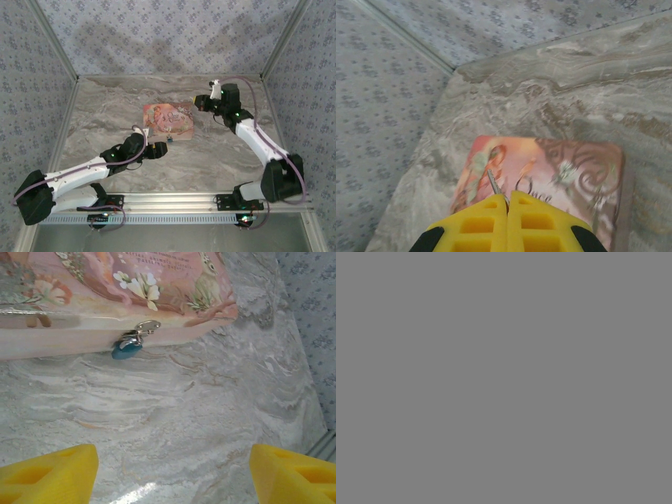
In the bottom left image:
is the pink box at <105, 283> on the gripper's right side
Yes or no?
No
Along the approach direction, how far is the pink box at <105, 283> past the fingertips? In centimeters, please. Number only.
8
